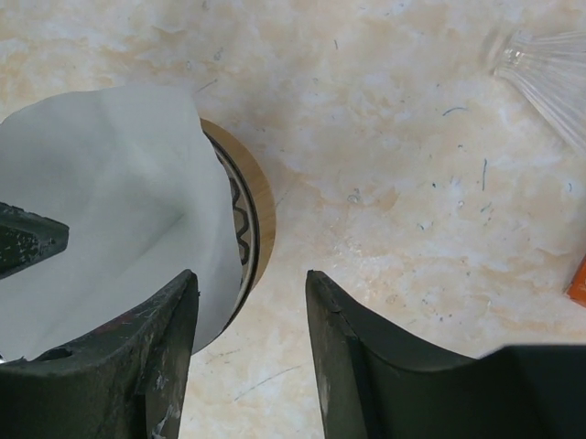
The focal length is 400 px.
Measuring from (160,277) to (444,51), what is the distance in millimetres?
272

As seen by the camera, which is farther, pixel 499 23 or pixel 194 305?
pixel 499 23

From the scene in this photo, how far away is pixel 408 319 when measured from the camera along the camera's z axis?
330 mm

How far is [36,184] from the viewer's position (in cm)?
14.6

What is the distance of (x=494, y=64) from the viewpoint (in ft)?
1.019

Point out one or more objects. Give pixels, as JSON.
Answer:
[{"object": "collar", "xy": [260, 219]}, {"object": "clear ribbed glass funnel", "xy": [580, 82]}]

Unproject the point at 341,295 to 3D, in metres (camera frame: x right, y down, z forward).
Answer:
(0.014, 0.022, 0.115)

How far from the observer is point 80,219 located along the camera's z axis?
157 mm

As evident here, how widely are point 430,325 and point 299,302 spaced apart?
4.26 inches

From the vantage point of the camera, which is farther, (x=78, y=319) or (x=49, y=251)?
(x=78, y=319)

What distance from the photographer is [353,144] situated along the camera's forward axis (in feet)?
1.034

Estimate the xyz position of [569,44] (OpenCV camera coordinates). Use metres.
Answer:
(0.205, -0.131, 0.309)

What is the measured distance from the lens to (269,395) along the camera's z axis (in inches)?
13.20

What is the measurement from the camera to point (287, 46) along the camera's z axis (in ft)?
1.006

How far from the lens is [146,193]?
158 mm

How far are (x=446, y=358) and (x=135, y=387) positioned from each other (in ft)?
0.188

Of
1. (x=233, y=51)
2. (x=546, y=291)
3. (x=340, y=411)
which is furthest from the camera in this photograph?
(x=546, y=291)

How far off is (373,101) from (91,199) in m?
0.228
